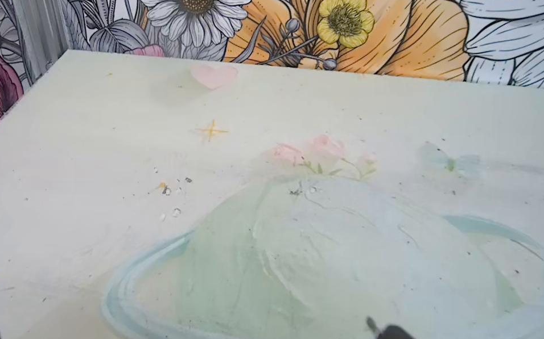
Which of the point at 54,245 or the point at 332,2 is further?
the point at 332,2

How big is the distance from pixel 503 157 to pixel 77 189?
34.1cm

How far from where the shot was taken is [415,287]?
257mm

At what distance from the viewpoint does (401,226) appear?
291 millimetres

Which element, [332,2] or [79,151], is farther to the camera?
[332,2]

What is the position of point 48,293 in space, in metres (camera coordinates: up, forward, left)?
(-0.070, 0.215, 0.134)

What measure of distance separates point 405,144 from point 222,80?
18.4 cm

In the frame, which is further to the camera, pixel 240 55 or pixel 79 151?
pixel 240 55

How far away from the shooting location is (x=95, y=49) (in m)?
0.462

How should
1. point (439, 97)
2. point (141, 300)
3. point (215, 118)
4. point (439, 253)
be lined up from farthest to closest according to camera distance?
1. point (439, 97)
2. point (215, 118)
3. point (439, 253)
4. point (141, 300)

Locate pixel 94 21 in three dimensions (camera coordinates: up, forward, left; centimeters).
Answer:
(17.6, 43.9, 22.4)

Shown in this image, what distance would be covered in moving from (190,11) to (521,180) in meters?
0.345

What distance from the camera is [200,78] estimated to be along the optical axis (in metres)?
0.401

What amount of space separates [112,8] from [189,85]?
15.2 centimetres

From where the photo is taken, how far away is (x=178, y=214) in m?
0.270

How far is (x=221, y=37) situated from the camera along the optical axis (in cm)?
45.1

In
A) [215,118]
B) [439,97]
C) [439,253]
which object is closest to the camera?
[439,253]

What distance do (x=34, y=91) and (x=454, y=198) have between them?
0.388 metres

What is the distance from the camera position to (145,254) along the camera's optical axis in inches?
9.61

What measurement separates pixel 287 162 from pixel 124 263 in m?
0.149

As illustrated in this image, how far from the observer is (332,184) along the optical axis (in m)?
0.311

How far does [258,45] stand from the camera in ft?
1.501

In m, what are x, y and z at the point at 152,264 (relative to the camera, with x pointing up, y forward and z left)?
(-0.056, 0.240, 0.077)
